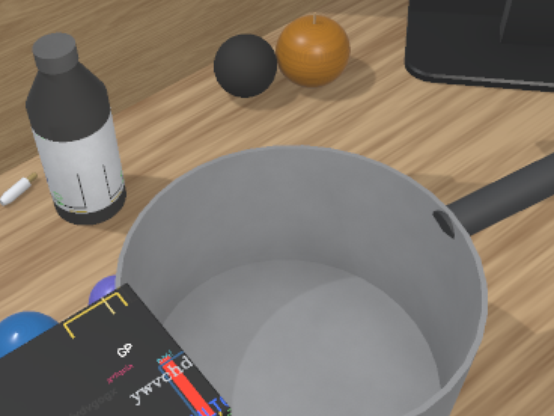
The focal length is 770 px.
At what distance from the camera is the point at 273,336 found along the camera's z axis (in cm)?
53.5

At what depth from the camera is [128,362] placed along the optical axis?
0.943 feet

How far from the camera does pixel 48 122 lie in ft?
1.717

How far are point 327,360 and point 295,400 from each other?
0.118 feet

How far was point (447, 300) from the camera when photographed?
490 millimetres

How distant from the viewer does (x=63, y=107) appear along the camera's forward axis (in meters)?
0.520

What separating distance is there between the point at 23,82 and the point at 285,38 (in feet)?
1.407

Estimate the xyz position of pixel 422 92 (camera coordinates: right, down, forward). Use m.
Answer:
(0.127, -0.103, 0.713)

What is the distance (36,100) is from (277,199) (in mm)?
182

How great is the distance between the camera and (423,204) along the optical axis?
0.481 metres

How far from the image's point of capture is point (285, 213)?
0.543 meters

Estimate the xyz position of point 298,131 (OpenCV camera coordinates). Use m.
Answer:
(0.018, -0.066, 0.678)

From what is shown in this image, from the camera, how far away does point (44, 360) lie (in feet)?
0.940
